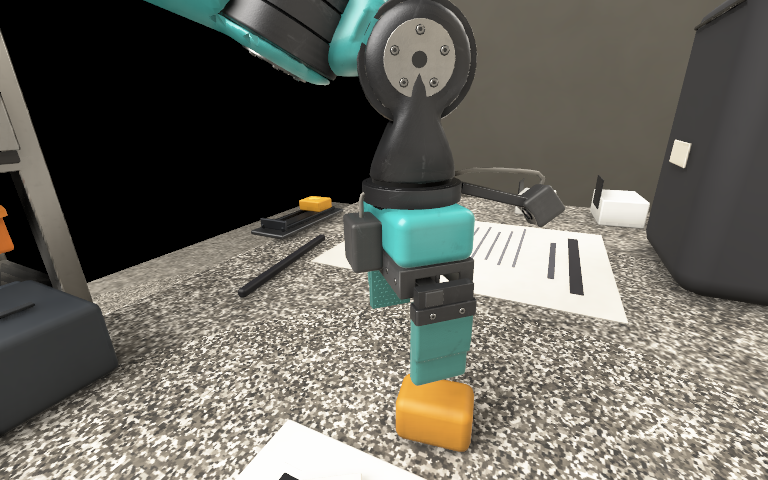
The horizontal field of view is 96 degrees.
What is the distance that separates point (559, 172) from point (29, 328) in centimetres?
261.7

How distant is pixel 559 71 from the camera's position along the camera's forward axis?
2201 millimetres

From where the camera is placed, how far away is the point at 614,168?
2.24 m

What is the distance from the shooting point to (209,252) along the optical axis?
8.666 ft

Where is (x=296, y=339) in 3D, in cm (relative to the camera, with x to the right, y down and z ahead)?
(-10.3, 11.8, 41.3)

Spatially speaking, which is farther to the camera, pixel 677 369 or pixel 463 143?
pixel 463 143

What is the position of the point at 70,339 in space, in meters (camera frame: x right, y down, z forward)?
(-0.290, 0.092, 0.323)

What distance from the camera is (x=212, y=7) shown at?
0.19 meters

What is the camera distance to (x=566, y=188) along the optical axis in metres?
2.39

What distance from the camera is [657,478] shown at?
252 millimetres

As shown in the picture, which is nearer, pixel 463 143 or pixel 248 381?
pixel 248 381

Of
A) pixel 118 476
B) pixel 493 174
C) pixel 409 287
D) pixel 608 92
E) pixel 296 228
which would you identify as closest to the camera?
pixel 409 287

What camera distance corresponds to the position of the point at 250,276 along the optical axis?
577 mm

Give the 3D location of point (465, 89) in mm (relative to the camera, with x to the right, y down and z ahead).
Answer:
(47, -87, 203)

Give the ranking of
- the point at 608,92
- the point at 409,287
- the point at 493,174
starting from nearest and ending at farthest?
the point at 409,287, the point at 608,92, the point at 493,174

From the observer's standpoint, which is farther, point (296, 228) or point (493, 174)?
point (493, 174)

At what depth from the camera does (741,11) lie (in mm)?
410

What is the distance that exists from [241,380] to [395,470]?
0.594 feet

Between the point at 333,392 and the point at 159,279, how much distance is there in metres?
2.33

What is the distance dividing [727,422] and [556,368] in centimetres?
13.2

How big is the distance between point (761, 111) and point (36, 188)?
1.05 metres

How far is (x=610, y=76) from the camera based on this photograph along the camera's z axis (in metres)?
2.10

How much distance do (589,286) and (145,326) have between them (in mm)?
615
